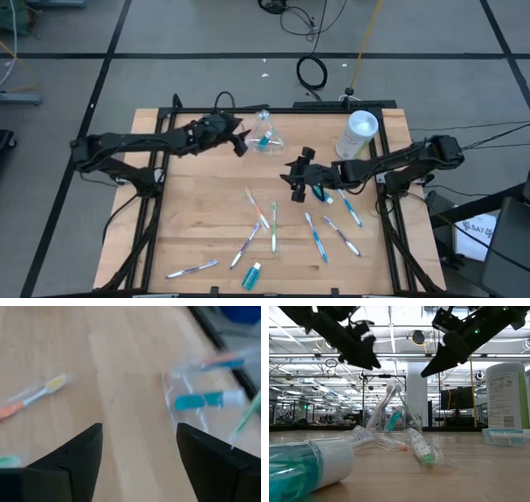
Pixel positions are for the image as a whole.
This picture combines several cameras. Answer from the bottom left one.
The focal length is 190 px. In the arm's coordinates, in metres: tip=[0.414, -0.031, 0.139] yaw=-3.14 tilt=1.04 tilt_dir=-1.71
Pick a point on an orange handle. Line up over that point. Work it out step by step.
Orange handle: pixel (3, 413)
Going straight down, the gripper lands at: (102, 486)
Gap right in the picture: about -0.129 m
Gap up in the picture: about 0.070 m
Picture right, in the arm's axes = (cos(yaw), sin(yaw)) = (cos(-3.14), sin(-3.14)) = (-1.000, -0.002)
Picture up, in the arm's axes = (-sin(yaw), cos(yaw)) = (0.002, -1.000)
Move = gap right * picture right + gap up * picture up = -0.129 * (-1.000, -0.002) + 0.070 * (0.002, -1.000) = (0.129, -0.070) m
New position = tip + move = (0.414, -0.031) + (0.129, -0.070) = (0.543, -0.101) m
Distance to move = sqrt(0.129^2 + (-0.070)^2) = 0.147 m
Lined up before the move (within 0.02 m)? 0.147 >= 0.02, so no
